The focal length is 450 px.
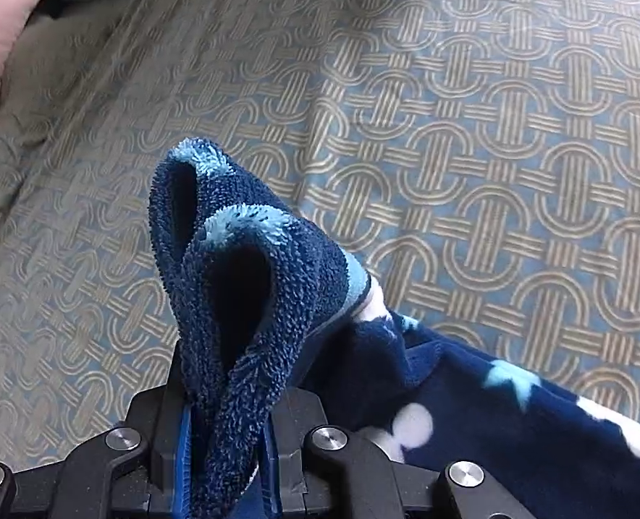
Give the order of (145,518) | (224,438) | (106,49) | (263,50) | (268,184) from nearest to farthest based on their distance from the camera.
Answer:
(145,518) < (224,438) < (268,184) < (263,50) < (106,49)

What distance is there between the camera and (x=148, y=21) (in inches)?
24.57

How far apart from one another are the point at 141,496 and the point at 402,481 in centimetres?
4.6

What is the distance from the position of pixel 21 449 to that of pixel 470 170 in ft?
1.790

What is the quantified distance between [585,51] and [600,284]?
23.1 cm

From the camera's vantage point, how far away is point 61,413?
398mm

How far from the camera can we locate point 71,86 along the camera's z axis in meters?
0.646

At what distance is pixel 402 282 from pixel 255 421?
266mm

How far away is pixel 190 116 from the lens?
496 mm

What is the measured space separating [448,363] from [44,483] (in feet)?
0.819

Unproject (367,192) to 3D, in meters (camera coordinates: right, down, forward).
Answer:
(0.042, -0.057, 0.383)

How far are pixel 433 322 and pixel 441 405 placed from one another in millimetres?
71

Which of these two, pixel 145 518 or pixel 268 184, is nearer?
pixel 145 518

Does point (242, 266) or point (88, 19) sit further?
point (88, 19)

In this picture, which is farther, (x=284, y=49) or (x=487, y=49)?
(x=284, y=49)

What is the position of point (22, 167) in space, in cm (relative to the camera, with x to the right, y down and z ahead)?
(-48.8, -15.3, 61.4)

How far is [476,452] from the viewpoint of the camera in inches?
9.99

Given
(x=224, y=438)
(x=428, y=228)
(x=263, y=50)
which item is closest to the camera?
(x=224, y=438)

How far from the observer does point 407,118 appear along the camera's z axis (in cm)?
39.5

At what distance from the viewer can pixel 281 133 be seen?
1.436ft

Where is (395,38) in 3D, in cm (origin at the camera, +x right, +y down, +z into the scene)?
(9.0, -23.2, 43.5)

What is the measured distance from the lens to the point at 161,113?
0.519 meters

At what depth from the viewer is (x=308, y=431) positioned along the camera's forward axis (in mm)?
85
